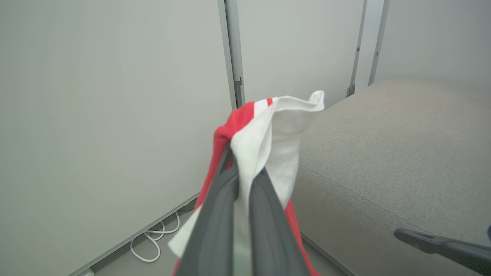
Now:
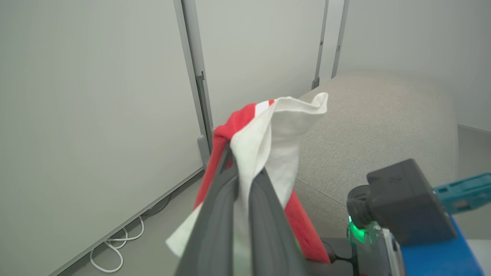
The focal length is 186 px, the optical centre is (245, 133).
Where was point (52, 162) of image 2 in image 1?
[109, 154]
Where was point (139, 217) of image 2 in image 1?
[176, 213]
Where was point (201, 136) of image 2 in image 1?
hidden
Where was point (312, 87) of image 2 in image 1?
[347, 94]
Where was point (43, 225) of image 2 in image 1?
[96, 211]
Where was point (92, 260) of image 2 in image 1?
[132, 249]
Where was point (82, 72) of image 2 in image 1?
[140, 76]
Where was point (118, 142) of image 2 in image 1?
[164, 139]
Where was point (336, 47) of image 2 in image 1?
[373, 53]
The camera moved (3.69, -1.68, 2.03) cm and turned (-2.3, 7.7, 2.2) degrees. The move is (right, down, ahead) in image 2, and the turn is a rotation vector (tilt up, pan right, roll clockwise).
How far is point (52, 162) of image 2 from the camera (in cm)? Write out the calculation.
Same point in image 1: (109, 154)
Lens distortion: too large to triangulate
Depth ≈ 44.5 cm
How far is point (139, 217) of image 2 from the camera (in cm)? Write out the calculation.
Same point in image 1: (176, 213)
Lens distortion: small
Without the rotation = (176, 213) rotated by (2.3, -7.7, -2.2) degrees = (151, 212)
Shift in x = 151 - 139 = 12 px
Pixels from centre = 151 - 245 = -94 px
Depth = (focal length · move right - pixels from centre · move ahead) / shift = (186 · 3.69 - (-94) · 2.03) / 12 = (686.34 - (-190.82)) / 12 = 877.16 / 12 = 73.1 cm
